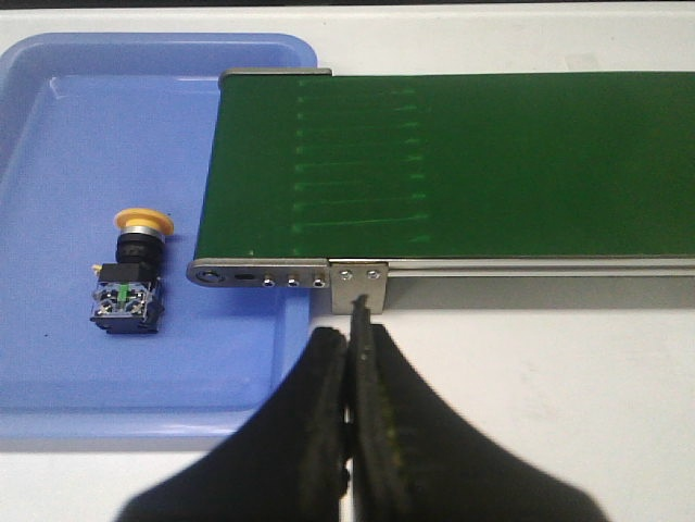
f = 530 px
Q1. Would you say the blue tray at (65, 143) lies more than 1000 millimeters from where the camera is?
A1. No.

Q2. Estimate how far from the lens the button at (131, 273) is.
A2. About 33.9 centimeters.

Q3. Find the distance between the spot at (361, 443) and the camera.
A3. About 8.0 centimeters.

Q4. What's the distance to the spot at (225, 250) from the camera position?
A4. About 30.5 centimeters.

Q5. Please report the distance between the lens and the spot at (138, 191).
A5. About 41.1 centimeters.

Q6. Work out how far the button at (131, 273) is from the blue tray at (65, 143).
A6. About 16.7 centimeters.

